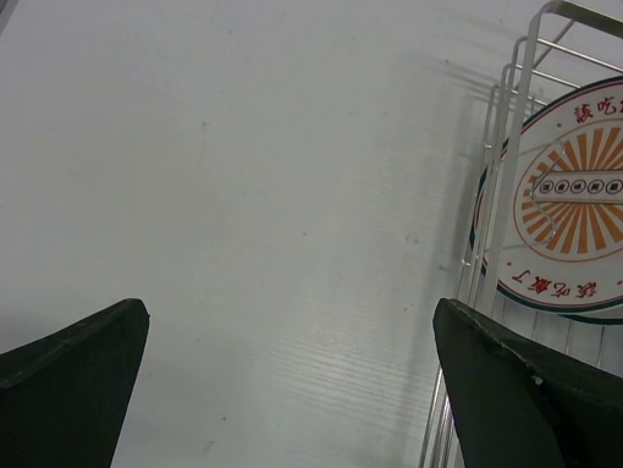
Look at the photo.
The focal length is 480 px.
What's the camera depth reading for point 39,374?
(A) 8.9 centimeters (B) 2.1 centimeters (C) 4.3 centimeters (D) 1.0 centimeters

A

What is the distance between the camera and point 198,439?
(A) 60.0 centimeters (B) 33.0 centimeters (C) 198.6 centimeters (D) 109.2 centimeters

B

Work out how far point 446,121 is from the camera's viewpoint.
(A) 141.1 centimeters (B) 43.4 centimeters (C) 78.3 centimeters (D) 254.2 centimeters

B

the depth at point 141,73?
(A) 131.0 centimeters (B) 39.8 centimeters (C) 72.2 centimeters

B

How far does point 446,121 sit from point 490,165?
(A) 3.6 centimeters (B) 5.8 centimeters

B

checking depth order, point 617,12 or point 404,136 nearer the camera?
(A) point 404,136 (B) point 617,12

A

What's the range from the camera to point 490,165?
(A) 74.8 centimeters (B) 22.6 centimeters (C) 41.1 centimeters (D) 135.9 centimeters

C

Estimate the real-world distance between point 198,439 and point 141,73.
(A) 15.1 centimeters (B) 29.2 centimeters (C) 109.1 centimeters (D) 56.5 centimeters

B

